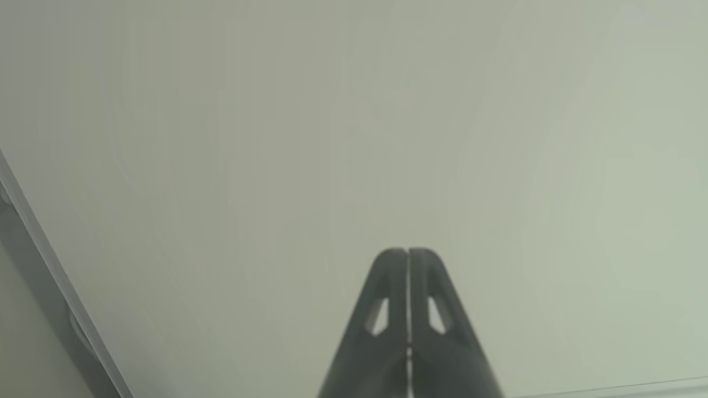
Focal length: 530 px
Where along the depth axis is the spot at column 600, row 343, counting from the camera in centimeters? 83.4 centimetres
Work out how far the spot at column 600, row 343 is from the spot at column 118, row 260. (Unit: centimeters) 75.7 centimetres
Depth-wise, which is further back, the spot at column 108, row 122 or the spot at column 118, row 260? the spot at column 118, row 260
